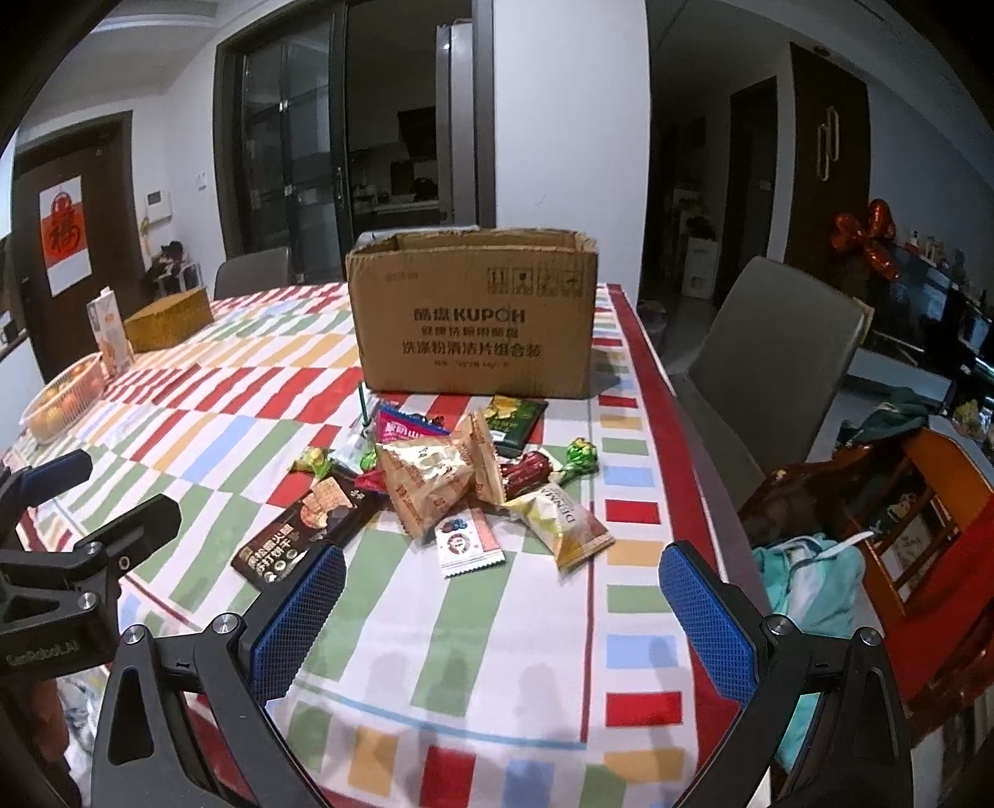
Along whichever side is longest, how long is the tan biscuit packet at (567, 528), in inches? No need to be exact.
2 inches

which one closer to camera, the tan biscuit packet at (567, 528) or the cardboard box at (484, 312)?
The tan biscuit packet

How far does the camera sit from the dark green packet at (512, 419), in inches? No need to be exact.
13 inches

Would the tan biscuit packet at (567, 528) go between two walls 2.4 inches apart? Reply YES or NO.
YES

